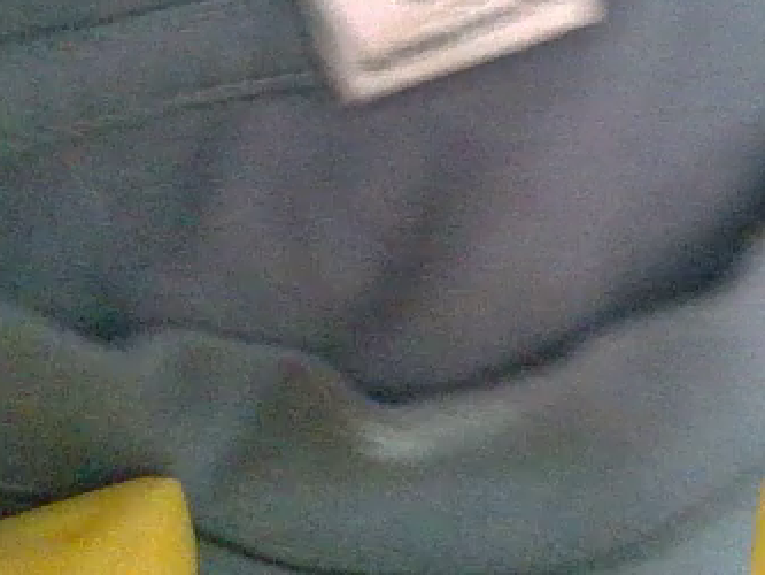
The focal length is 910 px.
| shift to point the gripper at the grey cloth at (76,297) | Left by 4.2 centimetres / up by 2.0 centimetres. |
